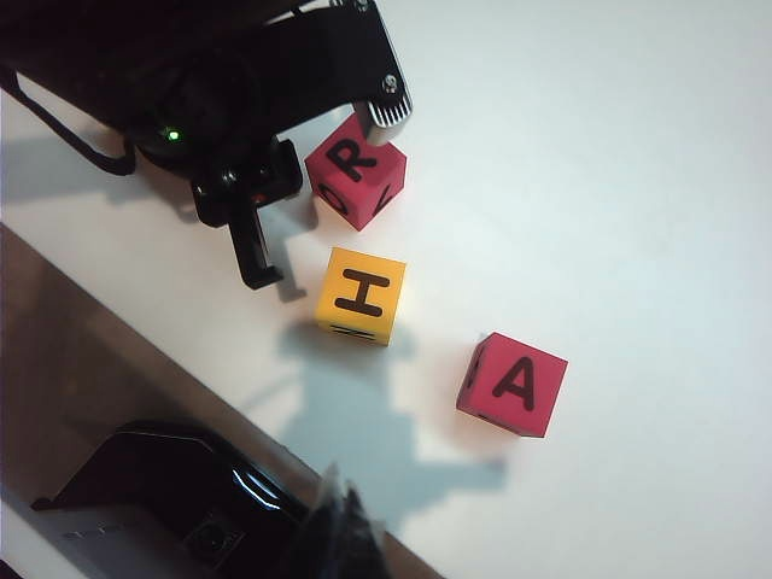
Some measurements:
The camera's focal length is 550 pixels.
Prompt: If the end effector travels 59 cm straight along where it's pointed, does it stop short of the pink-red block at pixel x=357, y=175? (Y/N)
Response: N

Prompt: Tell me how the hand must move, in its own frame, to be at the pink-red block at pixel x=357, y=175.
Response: 2.1 cm to the left, 4.8 cm down, 29.6 cm forward

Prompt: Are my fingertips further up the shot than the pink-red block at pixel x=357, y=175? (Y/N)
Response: N

